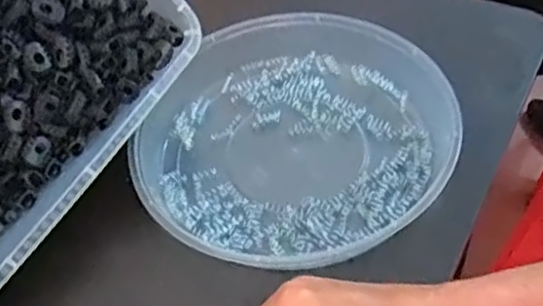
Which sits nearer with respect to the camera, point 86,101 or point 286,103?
point 86,101

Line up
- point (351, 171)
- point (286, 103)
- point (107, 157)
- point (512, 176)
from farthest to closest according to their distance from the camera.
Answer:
point (512, 176), point (286, 103), point (351, 171), point (107, 157)

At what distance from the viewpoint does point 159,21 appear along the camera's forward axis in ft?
1.587

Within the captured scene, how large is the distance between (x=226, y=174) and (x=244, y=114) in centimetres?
6.2

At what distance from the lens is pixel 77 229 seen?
48.4 centimetres

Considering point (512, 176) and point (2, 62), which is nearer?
point (2, 62)

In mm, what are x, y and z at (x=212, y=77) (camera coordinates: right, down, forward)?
(-49, -63, 549)

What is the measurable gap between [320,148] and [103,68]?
0.557 feet

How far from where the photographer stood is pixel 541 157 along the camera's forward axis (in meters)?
1.454

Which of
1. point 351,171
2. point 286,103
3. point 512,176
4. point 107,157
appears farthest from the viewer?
point 512,176

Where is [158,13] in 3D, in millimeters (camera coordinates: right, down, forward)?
(-86, -106, 499)

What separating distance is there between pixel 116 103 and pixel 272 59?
6.11 inches

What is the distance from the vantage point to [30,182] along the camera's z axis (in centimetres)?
43.1

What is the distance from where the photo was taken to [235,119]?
0.522 meters

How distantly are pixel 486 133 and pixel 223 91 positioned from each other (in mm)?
317

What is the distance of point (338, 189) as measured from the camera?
467 mm

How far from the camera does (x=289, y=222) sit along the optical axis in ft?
1.469

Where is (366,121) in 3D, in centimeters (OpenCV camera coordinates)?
(7.4, -2.5, 50.4)

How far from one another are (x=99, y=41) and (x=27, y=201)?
121 millimetres

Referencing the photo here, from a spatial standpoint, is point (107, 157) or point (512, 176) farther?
point (512, 176)

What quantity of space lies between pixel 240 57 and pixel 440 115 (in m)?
0.180

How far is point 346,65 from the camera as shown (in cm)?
54.6

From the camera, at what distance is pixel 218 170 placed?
1.610ft
